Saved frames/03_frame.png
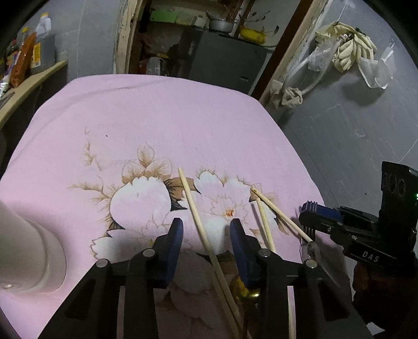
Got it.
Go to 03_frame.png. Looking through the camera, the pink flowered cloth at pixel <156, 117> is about 19.0 cm away.
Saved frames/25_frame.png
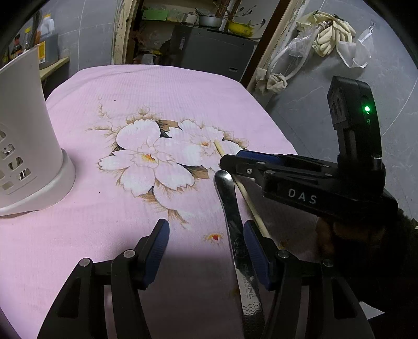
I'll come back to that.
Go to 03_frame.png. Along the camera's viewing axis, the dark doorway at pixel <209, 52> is 71.9 cm out.
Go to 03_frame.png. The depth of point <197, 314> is 8.5 cm.
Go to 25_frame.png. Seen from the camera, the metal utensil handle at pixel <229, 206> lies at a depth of 14.5 cm.
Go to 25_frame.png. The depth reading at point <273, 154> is 17.1 cm.
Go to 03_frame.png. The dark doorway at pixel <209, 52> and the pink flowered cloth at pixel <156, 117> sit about 86.2 cm from each other.
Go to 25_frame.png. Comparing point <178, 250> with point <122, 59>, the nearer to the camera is point <178, 250>.
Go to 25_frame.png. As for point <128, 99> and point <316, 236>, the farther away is point <128, 99>.
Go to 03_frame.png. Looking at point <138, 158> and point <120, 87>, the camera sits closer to point <138, 158>.
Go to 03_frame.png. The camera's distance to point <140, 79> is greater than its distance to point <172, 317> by 16.2 cm.
